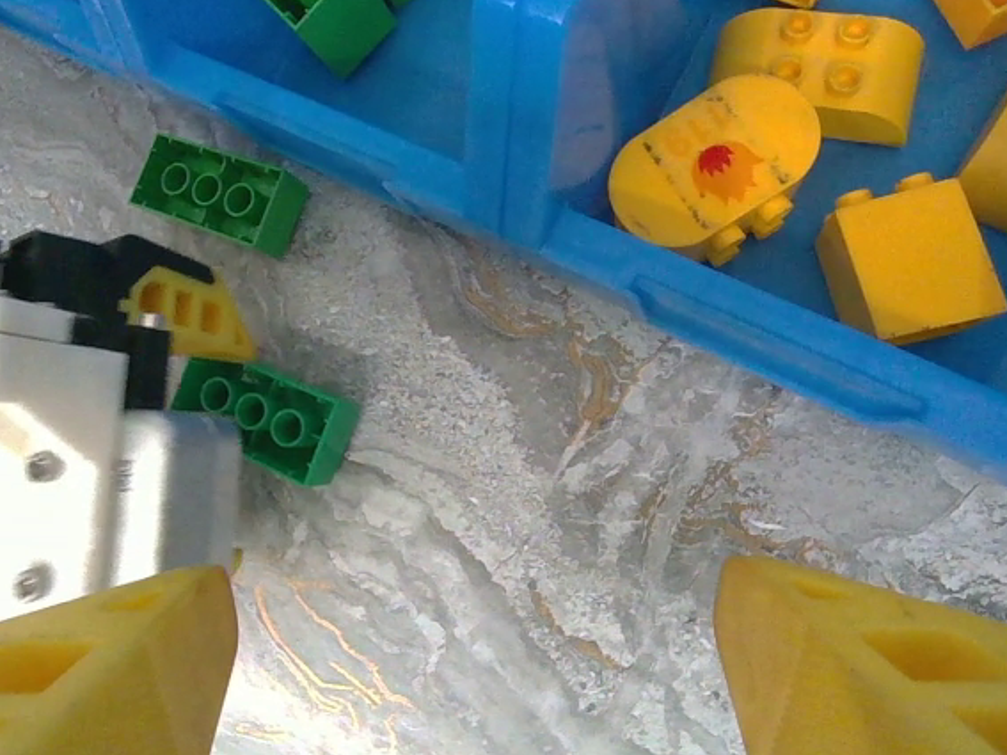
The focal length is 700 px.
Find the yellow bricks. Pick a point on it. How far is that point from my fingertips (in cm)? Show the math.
Where the fingertips would meet: pixel (475, 595), depth ≈ 9.3 cm
Yellow bricks: pixel (821, 57), depth ≈ 21.1 cm
Forward = object depth − fingertip depth = 21.1 − 9.3 = 11.8 cm
Right of the fingertips ≈ 10.7 cm
Down from the fingertips ≈ -12.0 cm
Straight-line distance = √(forward² + right² + down²) = √(11.8² + 10.7² + (-12.0)²) = 19.9 cm
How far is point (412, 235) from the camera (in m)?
0.265
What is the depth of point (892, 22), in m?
0.209
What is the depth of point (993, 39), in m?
0.217
